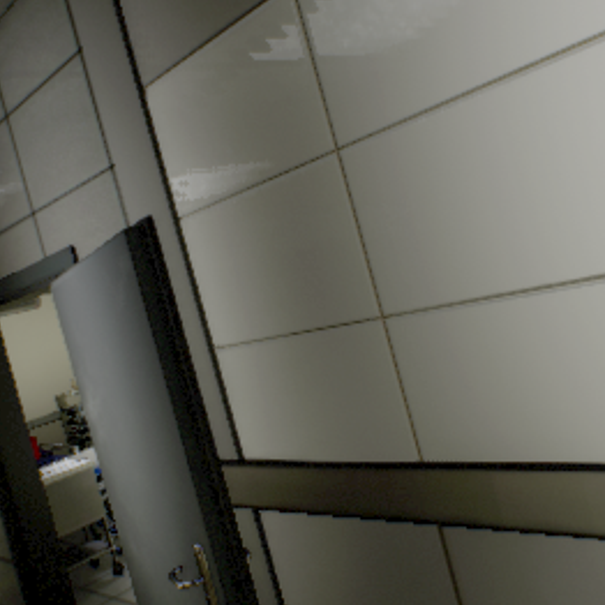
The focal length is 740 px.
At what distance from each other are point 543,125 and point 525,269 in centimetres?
34

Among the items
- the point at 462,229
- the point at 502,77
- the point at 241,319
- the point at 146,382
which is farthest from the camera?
the point at 241,319

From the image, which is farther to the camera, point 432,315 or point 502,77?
point 432,315

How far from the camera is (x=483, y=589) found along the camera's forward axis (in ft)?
6.87

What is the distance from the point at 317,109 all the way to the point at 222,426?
1263 millimetres

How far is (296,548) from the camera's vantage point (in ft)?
8.77

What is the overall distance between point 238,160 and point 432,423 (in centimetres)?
105

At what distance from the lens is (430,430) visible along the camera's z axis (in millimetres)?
2101

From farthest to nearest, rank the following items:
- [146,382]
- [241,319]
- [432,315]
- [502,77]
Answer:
[241,319] → [146,382] → [432,315] → [502,77]

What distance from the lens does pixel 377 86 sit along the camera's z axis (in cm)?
196

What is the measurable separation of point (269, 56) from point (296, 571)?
1.79 meters

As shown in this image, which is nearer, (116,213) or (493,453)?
(493,453)

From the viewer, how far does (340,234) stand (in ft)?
7.15

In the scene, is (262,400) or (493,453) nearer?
(493,453)

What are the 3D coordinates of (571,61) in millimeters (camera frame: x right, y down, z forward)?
(584, -526, 1581)

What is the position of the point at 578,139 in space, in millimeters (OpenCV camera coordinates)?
(607, -361, 1610)

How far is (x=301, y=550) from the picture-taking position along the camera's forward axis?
8.71 ft

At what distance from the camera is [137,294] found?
218 cm

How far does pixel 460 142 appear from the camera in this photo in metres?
1.82

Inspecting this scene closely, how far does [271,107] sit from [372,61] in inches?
16.7

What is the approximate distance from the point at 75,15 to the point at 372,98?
1.54 m

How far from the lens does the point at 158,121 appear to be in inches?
107

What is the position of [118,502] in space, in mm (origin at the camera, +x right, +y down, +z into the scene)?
(-795, 859, 3239)
